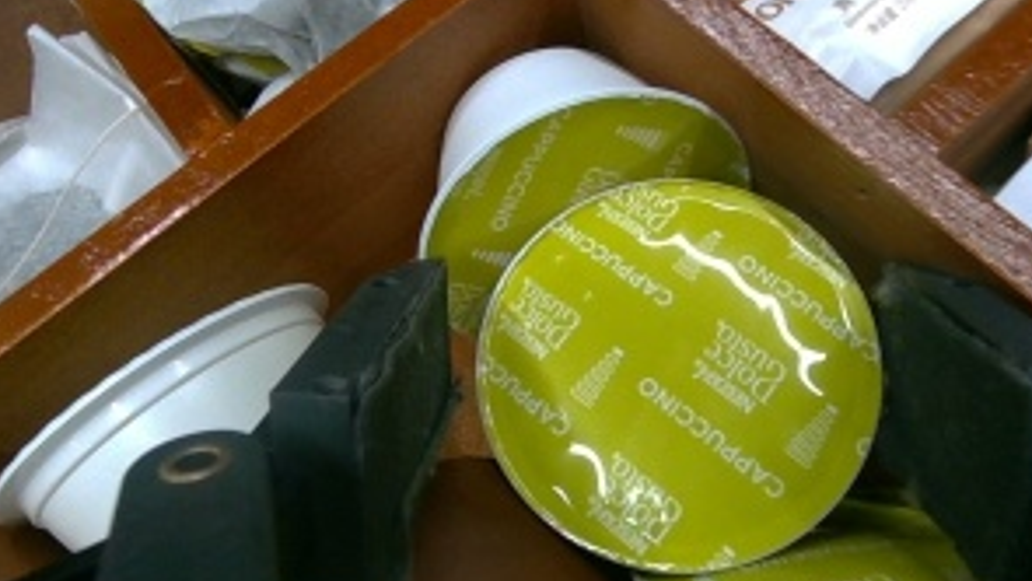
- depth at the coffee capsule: 8.2 cm
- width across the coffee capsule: 4.5 cm
